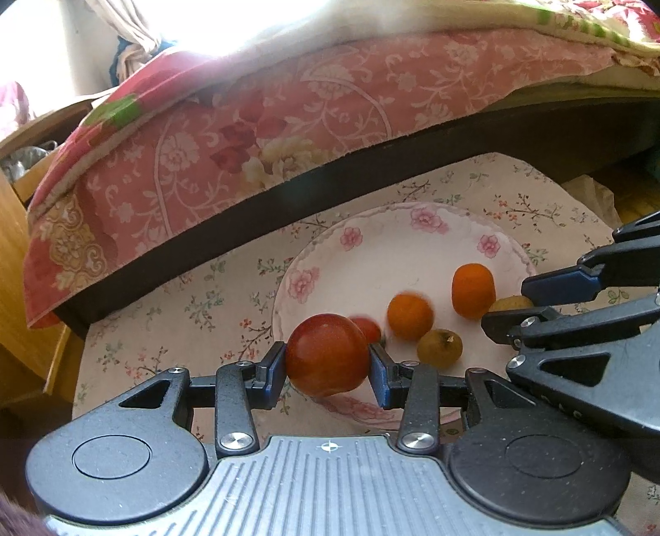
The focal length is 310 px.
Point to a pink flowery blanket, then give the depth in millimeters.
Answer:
(289,111), 264 millimeters

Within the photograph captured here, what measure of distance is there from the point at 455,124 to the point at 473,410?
1.068 ft

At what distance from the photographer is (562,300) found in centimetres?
12.7

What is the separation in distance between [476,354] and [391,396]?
0.102m

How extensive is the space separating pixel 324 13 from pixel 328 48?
41 millimetres

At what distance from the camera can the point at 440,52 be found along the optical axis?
0.257 m

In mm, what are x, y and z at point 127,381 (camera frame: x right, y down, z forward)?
(-194, 99, 240)

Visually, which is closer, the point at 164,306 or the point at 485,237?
the point at 485,237

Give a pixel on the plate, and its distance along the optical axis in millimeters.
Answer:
(395, 248), 251 millimeters

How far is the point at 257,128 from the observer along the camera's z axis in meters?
0.265

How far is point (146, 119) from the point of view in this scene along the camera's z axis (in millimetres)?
234

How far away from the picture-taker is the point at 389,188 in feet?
1.065

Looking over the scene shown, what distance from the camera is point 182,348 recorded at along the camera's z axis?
0.254 metres

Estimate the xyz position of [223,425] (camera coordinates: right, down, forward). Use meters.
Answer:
(-0.025, 0.035, 0.065)

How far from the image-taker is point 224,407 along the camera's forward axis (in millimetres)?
75

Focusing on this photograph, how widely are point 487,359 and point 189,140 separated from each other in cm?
30.9

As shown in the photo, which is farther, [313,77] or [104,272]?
[104,272]

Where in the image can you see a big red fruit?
(328, 355)

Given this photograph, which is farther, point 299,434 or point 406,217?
point 406,217

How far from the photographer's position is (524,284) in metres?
0.152
